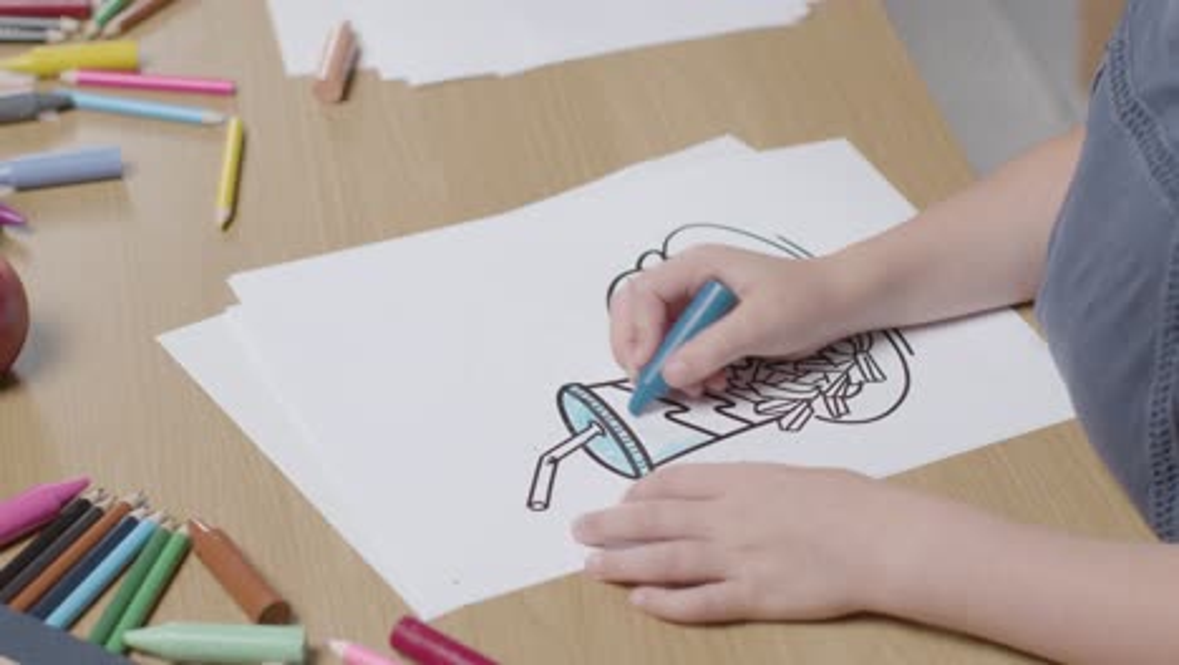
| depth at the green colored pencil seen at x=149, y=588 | 37.2 in |
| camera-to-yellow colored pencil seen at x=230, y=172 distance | 45.3 in |
